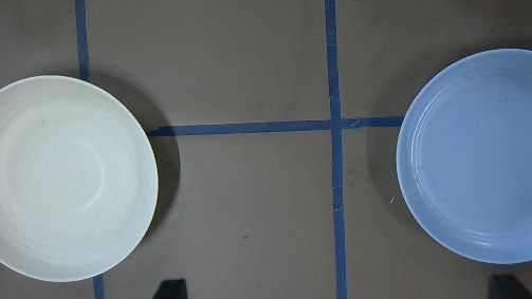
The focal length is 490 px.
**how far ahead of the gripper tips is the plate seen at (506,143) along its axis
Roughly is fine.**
31 centimetres

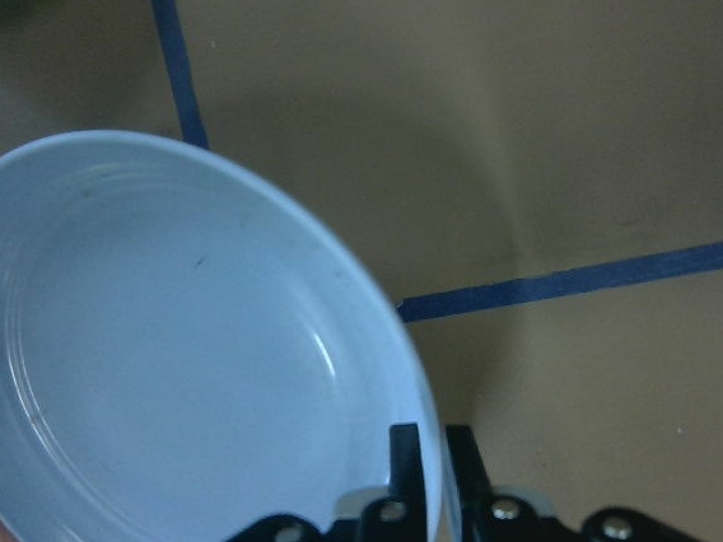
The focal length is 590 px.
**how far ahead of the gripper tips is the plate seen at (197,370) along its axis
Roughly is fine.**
7 centimetres

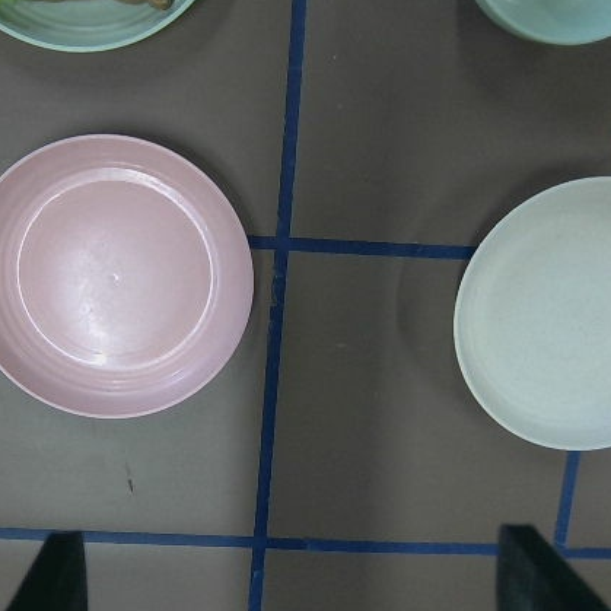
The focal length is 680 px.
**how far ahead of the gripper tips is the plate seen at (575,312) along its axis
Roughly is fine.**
35 centimetres

